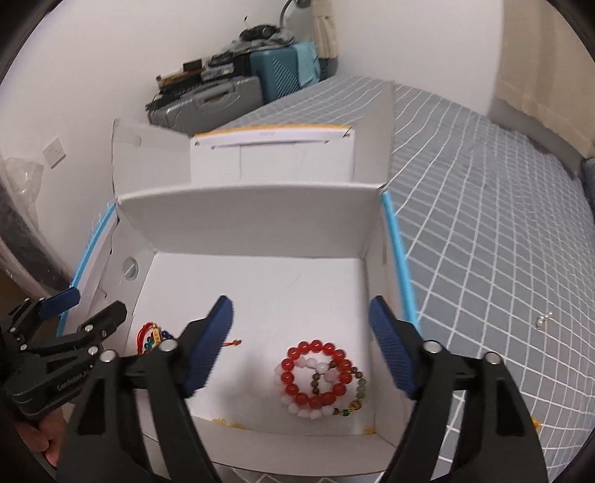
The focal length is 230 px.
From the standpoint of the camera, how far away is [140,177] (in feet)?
0.898

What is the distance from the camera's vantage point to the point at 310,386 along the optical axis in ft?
0.668

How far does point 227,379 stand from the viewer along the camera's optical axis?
0.210m

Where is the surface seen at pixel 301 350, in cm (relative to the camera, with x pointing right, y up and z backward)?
(-0.3, -11.1, -21.7)

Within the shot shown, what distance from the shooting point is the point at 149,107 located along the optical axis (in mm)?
620

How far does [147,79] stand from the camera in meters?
0.583

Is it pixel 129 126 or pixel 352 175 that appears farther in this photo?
pixel 352 175

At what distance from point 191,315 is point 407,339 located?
0.265 metres

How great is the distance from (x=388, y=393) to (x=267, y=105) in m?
0.957

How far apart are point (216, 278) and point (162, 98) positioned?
79.2 centimetres

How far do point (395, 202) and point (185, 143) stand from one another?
435 millimetres

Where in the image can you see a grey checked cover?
[502, 223]

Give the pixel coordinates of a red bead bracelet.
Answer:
(316, 375)

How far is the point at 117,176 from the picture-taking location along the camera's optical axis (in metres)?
0.227

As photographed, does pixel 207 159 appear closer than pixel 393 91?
No

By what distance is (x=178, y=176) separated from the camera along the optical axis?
390 millimetres

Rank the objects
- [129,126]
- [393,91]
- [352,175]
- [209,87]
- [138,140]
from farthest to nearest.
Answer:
1. [209,87]
2. [352,175]
3. [138,140]
4. [129,126]
5. [393,91]

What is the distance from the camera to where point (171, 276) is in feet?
0.961

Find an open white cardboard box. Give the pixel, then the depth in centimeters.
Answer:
[252,211], 24.3 centimeters

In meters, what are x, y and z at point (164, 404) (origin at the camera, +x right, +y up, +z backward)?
(-0.039, -0.045, -0.043)
